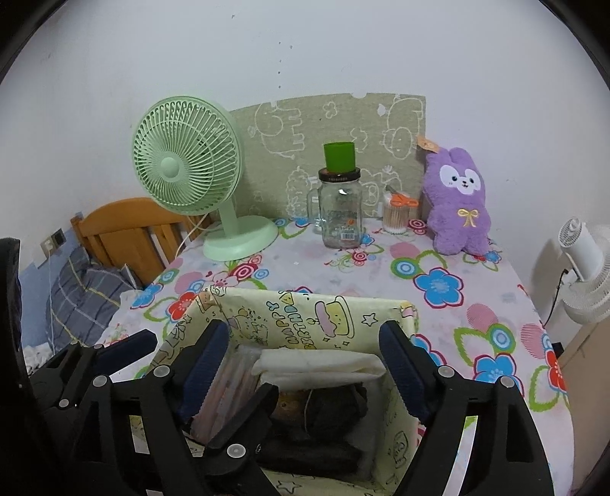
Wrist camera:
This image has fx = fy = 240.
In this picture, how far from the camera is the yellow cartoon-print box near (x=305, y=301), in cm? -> roughly 19.7 centimetres
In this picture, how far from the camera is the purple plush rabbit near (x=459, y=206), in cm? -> roughly 33.9 centimetres
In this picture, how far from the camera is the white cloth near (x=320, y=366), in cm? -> roughly 14.4 centimetres
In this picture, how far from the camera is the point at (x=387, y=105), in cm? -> roughly 37.5 centimetres
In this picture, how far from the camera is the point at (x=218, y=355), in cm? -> roughly 9.6 centimetres
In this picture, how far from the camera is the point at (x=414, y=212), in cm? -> roughly 48.7 centimetres
